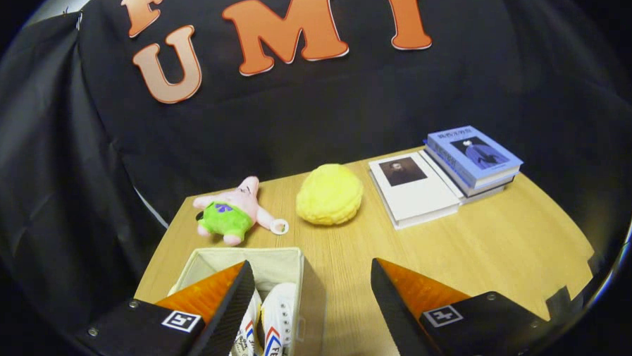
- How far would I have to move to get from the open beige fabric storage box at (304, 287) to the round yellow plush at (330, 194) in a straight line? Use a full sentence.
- The real-world distance between the open beige fabric storage box at (304, 287) and the round yellow plush at (330, 194) is approximately 0.272 m.
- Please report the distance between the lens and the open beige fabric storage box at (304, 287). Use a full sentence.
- The camera is separated from the open beige fabric storage box at (304, 287) by 0.251 m.
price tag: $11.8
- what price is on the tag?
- $11.8
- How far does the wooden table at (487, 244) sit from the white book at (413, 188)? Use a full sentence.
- distance from the white book at (413, 188) to the wooden table at (487, 244) is roughly 0.246 m
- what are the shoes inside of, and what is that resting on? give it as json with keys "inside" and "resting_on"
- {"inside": "open fabric box", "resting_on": "table"}
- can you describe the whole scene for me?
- a two-fingered gripper is reaching over a light wooden table that holds a pink plush toy, a fluffy yellow one, some books and an open box with shoes in it. behind the table is a black cloth backdrop with big orange letters on it.
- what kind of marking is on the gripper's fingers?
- each finger has a small square black-and-white marker on it.
